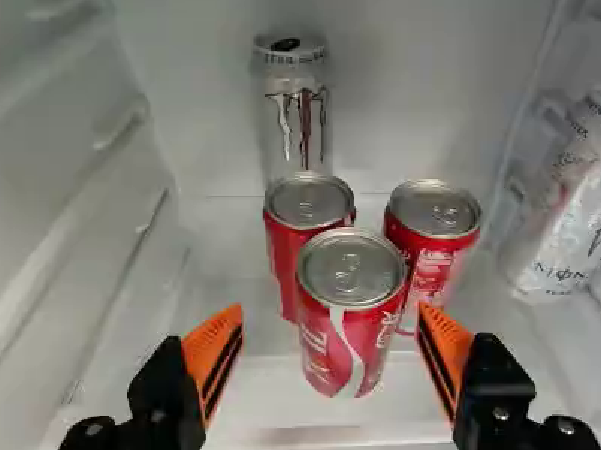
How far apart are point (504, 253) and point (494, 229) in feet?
0.488

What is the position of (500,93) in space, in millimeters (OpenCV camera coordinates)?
(192, -126, 338)

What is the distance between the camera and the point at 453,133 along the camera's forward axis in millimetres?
364

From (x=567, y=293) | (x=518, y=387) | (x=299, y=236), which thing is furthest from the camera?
(x=567, y=293)

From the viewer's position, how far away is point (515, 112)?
34.9cm

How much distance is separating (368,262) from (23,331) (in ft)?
0.627

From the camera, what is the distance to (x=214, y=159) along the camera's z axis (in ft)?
1.259

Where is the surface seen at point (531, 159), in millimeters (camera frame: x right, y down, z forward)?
(229, -65, 342)

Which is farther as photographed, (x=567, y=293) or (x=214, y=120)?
(x=214, y=120)

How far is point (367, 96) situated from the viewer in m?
0.344

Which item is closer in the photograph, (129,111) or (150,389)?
(150,389)

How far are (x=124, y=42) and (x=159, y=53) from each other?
27mm

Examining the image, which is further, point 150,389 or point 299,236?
point 299,236

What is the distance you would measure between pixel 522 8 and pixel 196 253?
0.413m

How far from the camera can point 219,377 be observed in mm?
155

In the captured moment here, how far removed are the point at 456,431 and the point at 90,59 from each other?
12.79 inches

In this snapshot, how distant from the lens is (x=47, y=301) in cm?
22.1

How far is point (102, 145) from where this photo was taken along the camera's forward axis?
0.287m

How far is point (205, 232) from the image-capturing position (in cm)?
43.6

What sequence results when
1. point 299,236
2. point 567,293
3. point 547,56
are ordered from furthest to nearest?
1. point 547,56
2. point 567,293
3. point 299,236

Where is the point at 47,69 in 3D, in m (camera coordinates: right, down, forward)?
(-0.153, -0.094, 0.234)

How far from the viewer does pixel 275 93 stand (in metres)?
0.270

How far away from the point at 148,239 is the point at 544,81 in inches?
15.70
